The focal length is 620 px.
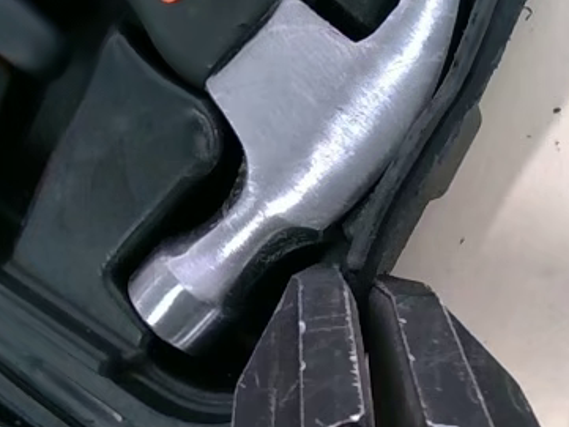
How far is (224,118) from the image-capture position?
0.117 m

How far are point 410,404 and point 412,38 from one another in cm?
5.9

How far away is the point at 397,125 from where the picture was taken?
102mm

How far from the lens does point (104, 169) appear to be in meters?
0.122

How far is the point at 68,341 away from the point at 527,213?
0.091 meters

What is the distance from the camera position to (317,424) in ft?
0.200

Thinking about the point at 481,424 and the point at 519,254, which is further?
the point at 519,254

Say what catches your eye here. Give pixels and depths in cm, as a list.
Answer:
- hammer (319,134): 10.3 cm

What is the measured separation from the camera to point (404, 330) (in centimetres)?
7.6

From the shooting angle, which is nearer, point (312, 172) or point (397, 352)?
point (397, 352)

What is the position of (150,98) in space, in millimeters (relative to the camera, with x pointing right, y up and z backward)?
(-25, 21, -120)

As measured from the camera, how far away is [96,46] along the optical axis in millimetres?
132

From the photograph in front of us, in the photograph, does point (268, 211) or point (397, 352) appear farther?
point (268, 211)

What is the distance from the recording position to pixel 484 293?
0.120m

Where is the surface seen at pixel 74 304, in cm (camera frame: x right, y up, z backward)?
(-4.0, -1.8, -12.0)

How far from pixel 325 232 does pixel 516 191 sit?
0.131 feet

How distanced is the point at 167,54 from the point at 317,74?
3.2 centimetres

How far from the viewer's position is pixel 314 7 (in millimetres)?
115
